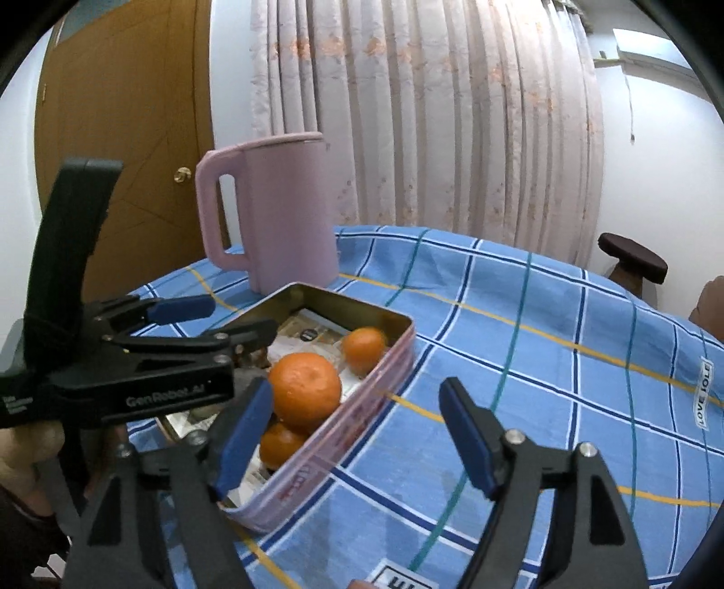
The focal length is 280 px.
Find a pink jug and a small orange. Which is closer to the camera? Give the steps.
Pink jug: at (280, 178), depth ≈ 29.5 cm
Small orange: at (363, 346), depth ≈ 22.1 cm
Comparison: 22.1 < 29.5
Answer: small orange
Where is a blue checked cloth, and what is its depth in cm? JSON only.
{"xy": [566, 373], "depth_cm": 20.9}
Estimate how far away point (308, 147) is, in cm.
28.8
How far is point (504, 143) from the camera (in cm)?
97.3
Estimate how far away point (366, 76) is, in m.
0.738
